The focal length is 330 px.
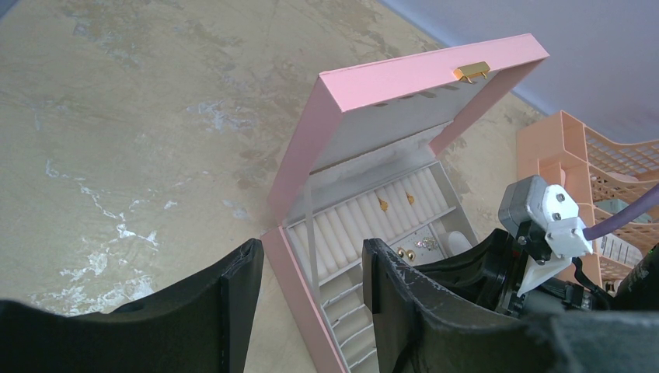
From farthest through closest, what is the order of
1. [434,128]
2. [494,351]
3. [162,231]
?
[434,128]
[162,231]
[494,351]

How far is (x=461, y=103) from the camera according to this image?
34.5 centimetres

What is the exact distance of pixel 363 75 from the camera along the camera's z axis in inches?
7.44

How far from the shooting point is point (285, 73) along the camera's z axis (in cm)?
46.0

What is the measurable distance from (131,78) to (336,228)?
28.3 centimetres

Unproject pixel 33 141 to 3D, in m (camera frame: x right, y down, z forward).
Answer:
(-0.289, -0.046, 0.316)

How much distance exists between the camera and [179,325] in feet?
0.211

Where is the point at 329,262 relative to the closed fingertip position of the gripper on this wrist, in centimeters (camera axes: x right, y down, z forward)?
(0.2, 4.8, 18.8)

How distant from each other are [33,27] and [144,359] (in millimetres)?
448

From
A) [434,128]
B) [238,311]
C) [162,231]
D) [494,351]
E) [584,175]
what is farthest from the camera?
[584,175]

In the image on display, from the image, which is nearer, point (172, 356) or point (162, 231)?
point (172, 356)

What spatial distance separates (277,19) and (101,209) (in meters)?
0.340

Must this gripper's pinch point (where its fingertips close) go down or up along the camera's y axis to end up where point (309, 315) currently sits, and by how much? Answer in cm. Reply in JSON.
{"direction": "down", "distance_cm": 9.7}

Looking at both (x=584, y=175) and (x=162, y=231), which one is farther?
(x=584, y=175)

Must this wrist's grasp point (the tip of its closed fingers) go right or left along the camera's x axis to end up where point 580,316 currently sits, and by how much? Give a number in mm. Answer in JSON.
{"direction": "right", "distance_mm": 32}

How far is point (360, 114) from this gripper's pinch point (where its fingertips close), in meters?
0.117

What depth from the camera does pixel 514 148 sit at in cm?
63.8

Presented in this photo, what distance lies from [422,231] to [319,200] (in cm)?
13.4

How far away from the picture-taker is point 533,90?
70.1cm

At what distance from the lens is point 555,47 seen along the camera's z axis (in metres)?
0.602

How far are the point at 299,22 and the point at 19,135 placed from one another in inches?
14.34

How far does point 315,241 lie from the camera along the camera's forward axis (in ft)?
1.104

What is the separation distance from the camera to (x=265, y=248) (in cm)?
37.5

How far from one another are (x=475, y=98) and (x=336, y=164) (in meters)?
0.170

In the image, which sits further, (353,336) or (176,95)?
(176,95)

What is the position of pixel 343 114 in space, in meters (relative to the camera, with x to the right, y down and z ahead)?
(0.005, -0.039, 0.176)

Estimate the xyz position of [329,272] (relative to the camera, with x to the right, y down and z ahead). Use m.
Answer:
(-0.005, 0.082, 0.333)
